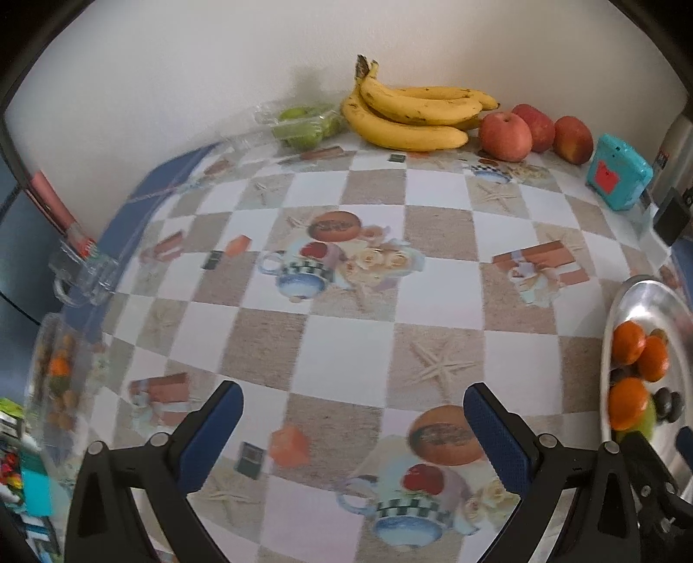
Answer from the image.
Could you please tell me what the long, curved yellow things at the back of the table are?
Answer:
They are a bunch of bananas.
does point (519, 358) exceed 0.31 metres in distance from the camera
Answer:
no
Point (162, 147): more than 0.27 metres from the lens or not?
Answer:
yes
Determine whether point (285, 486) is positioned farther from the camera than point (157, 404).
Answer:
no
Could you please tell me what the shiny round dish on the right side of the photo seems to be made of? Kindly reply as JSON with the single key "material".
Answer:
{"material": "metal"}
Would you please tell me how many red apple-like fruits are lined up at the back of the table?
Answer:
Three red fruits
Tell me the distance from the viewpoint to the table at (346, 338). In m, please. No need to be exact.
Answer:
The camera is 0.19 metres from the table at (346, 338).
